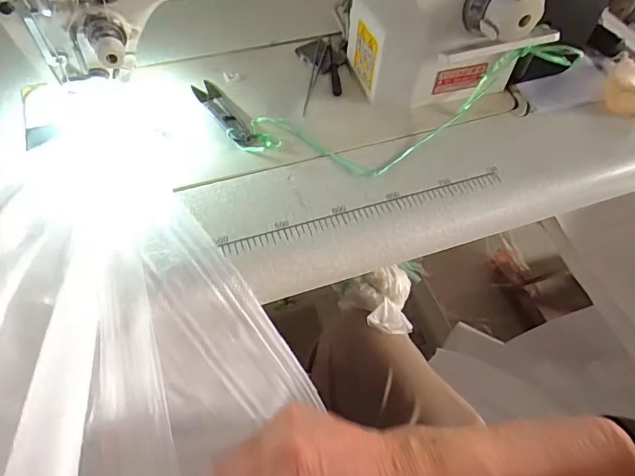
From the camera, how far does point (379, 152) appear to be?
0.427m

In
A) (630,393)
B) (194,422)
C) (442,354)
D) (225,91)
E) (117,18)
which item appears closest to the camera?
(117,18)

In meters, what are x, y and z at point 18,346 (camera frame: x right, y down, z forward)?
(-0.194, 0.070, 0.309)

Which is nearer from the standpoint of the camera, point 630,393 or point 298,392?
point 298,392

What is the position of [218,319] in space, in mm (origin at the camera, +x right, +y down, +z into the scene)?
(-75, 62, 360)

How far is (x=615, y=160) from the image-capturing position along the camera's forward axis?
43.9cm

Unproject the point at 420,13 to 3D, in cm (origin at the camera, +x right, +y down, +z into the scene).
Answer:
(8.4, -18.3, 38.9)

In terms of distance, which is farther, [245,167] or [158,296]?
[245,167]

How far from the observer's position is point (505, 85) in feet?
1.571

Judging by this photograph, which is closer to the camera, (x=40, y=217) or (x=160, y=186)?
(x=40, y=217)

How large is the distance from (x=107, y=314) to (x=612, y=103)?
0.475 meters

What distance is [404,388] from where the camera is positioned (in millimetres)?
475

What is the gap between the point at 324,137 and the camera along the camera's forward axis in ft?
1.424

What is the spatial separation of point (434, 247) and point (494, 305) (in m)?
0.727

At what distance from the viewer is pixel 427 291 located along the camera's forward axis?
0.965m

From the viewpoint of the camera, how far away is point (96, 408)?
0.290 meters

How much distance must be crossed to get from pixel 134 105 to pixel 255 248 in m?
0.204

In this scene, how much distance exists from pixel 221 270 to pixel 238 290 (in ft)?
0.065

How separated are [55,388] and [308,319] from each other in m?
0.717

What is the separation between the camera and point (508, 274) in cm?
101.7

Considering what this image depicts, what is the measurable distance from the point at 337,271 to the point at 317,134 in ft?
0.440

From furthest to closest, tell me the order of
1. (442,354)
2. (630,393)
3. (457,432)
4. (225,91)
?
1. (442,354)
2. (630,393)
3. (225,91)
4. (457,432)

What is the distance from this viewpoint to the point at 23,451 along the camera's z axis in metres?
0.237
